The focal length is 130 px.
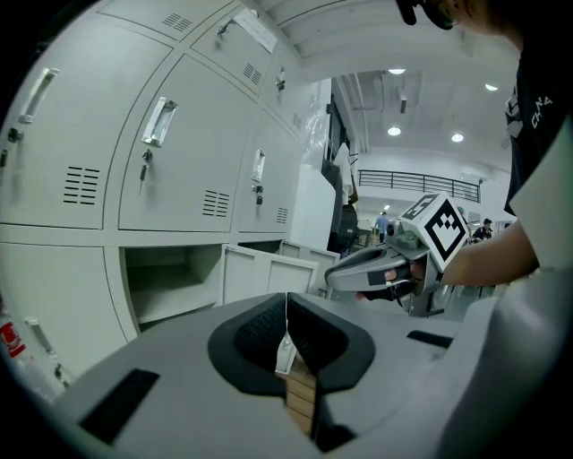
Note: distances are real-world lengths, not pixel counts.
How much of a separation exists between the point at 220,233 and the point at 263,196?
0.200m

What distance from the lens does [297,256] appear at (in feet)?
1.943

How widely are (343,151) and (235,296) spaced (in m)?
1.754

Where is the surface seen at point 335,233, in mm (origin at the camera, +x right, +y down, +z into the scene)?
(517, 56, 1410)

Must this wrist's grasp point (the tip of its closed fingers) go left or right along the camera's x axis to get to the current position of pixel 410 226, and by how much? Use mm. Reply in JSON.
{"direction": "right", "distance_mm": 152}

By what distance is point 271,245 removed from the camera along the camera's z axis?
657 mm

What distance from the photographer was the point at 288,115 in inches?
19.87

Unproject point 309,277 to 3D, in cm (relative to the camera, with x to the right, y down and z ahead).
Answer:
(5.6, 12.5, 33.0)

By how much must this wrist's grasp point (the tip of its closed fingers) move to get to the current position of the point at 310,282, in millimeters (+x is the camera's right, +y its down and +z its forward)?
(50, 85, 217)

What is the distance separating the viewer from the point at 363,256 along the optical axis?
0.660 ft

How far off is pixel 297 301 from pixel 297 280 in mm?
258

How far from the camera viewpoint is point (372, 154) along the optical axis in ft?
19.802

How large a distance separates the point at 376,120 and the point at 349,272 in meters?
6.978

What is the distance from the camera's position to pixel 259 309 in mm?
78

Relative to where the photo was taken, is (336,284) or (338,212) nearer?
(336,284)

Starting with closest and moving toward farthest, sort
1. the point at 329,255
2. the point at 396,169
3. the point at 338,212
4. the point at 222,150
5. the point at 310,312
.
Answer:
the point at 310,312 → the point at 222,150 → the point at 329,255 → the point at 338,212 → the point at 396,169

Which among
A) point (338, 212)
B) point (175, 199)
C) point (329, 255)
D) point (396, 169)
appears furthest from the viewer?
point (396, 169)

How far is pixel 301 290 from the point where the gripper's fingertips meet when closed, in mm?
249

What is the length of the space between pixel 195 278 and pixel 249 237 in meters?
0.358

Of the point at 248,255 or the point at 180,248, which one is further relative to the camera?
the point at 180,248

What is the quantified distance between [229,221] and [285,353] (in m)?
0.453

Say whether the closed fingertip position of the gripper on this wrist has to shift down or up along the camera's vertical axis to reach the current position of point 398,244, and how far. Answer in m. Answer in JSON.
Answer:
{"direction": "up", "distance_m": 0.031}

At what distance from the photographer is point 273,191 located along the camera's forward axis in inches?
20.09

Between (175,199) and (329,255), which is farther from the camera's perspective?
(329,255)

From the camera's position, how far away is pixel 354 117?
4.194 meters

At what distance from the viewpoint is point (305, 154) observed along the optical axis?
678mm

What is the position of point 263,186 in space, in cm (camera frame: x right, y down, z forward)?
(-8.3, -14.9, 46.1)
